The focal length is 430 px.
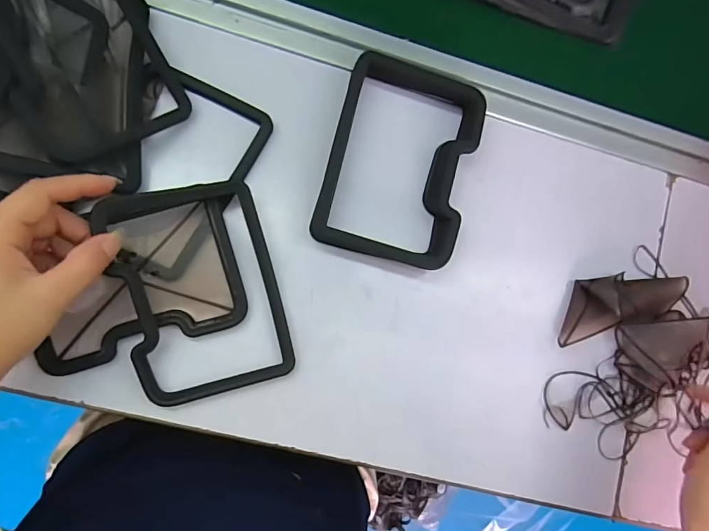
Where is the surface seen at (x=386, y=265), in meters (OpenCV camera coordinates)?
(0.025, 0.001, 0.344)

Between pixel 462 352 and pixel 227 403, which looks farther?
pixel 462 352

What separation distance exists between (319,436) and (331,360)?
5.8cm

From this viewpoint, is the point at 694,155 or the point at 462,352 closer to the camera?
the point at 462,352

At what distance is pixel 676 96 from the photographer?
0.803 m

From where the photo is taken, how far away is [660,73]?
0.813 metres

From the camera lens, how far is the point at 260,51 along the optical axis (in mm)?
349

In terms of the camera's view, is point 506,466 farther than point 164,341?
Yes

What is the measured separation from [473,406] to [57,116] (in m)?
0.364

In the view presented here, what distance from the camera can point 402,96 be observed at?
36.4 centimetres

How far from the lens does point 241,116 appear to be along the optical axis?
13.23 inches

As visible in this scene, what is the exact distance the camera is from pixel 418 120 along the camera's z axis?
14.37 inches

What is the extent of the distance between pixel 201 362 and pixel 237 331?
0.035 m

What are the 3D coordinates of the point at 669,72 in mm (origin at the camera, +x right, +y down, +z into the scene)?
(546, -332, 801)

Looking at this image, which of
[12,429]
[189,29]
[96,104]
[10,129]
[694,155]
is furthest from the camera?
[12,429]

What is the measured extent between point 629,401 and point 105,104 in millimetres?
467

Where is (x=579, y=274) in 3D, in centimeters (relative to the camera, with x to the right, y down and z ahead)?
(18.9, 0.9, 37.2)

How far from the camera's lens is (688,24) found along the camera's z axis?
0.762 m

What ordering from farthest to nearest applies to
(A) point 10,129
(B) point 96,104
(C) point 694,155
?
(C) point 694,155
(B) point 96,104
(A) point 10,129

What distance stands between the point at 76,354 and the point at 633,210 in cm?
46.7

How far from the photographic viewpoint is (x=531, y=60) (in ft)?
2.877

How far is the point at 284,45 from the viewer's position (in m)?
0.356

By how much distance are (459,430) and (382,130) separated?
24.8cm
